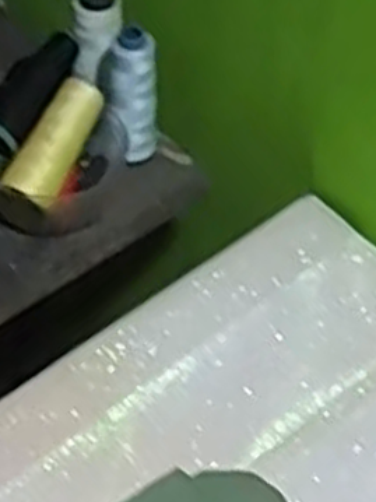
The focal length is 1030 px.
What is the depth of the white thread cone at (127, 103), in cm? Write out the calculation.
Endpoints: (127, 25), (131, 165)
Actual span ≈ 11.3 cm
Apparent span = √((131 − 127)² + (165 − 25)²) = 140 px
Depth = focal length × actual span / apparent span = 1030 × 11.3 / 140 = 83.1 cm
